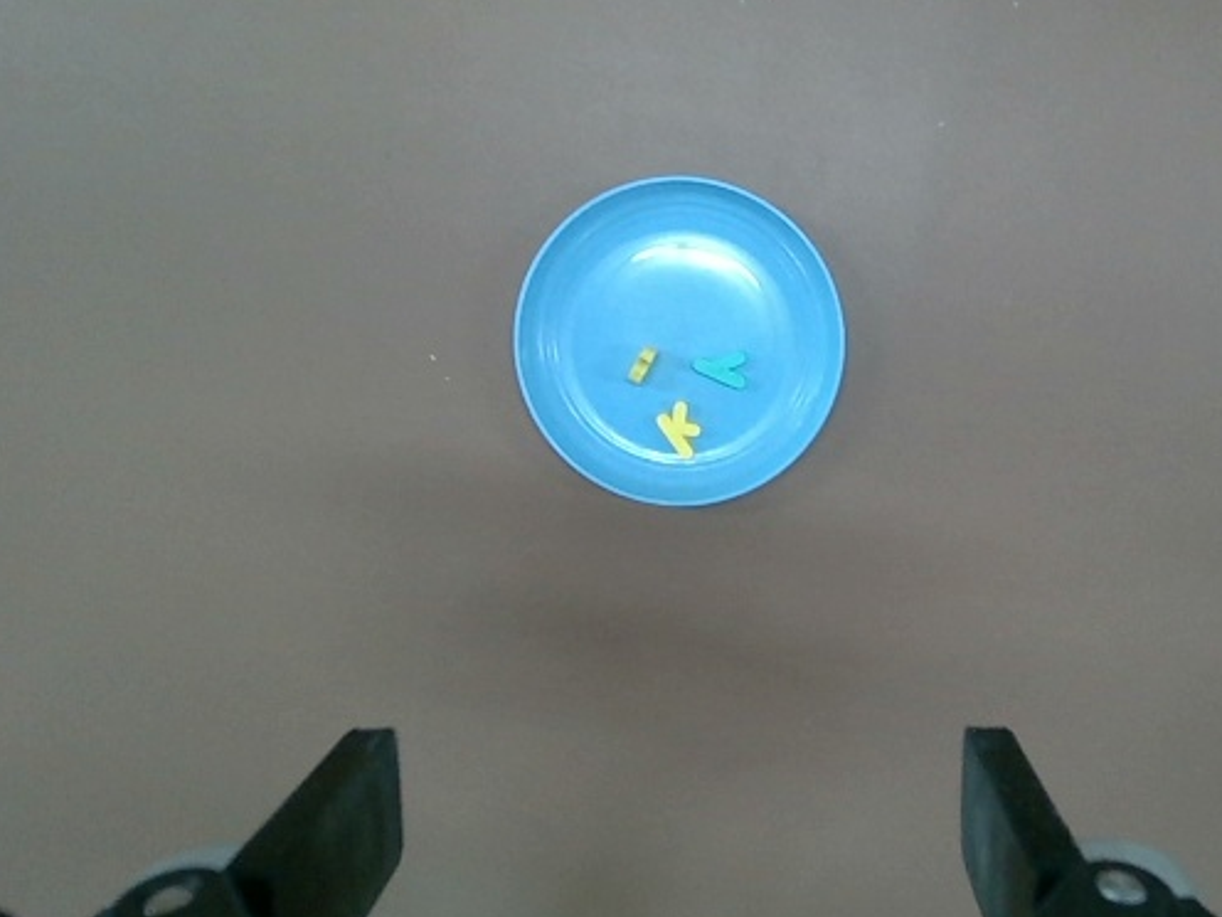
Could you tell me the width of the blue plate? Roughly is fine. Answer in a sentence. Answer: Measured across, the blue plate comes to 197 mm.
